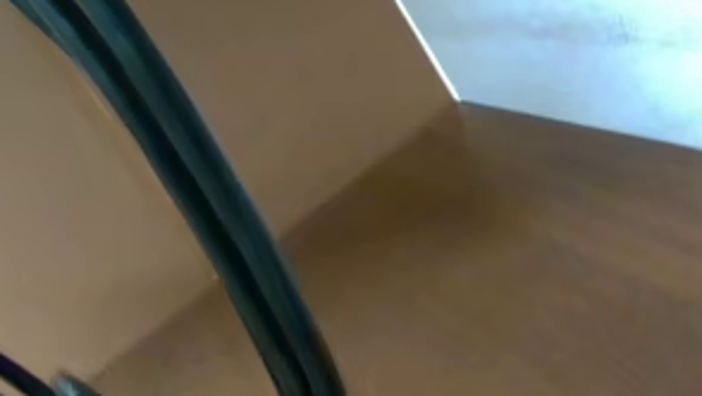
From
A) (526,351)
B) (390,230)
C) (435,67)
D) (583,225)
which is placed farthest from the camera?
(435,67)

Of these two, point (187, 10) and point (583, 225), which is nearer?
point (583, 225)

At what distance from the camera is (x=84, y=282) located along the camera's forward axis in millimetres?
997

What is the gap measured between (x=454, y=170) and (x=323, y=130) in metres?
0.201

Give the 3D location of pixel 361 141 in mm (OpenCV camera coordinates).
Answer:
(11, -80, 1112)

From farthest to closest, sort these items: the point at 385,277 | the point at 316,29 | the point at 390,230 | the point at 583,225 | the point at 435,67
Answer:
the point at 435,67 → the point at 316,29 → the point at 390,230 → the point at 385,277 → the point at 583,225

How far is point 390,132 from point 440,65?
0.117 m

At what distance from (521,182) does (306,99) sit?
1.075 feet

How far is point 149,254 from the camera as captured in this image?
1.024 metres

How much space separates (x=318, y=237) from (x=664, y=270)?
46.5 centimetres

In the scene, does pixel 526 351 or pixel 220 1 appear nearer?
pixel 526 351

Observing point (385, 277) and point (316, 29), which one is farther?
point (316, 29)

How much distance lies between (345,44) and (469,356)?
52.7 centimetres

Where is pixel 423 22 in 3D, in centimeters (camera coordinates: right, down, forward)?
(9.4, -23.7, 107.0)

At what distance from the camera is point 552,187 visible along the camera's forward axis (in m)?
0.841

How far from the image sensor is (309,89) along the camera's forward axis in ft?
3.494

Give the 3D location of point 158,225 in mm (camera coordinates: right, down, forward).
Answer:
(-259, 37, 1020)

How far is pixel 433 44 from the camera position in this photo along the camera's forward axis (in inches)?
43.20

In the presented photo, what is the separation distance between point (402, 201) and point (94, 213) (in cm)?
39.7

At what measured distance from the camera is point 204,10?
0.987 metres

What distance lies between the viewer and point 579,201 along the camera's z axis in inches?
31.38

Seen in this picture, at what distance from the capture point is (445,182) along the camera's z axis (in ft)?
3.185

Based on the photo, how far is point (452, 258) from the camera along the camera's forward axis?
32.64 inches
